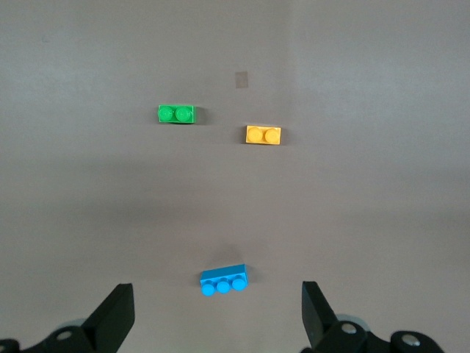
Q1. How long is the block at pixel (222, 279)? Give it in centimeters. Roughly is fine. Return JSON.
A1. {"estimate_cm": 10}

Q2. gripper aperture needed for the block at pixel (222, 279)? Give it in centimeters. Roughly is fine. Return JSON.
A2. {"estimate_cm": 5}

Q3. How far would I have to move to get from the green brick at pixel (180, 114) to the block at pixel (222, 279) in a straight line? Give it in centimeters. Roughly is fine. Return JSON.
A3. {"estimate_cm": 34}

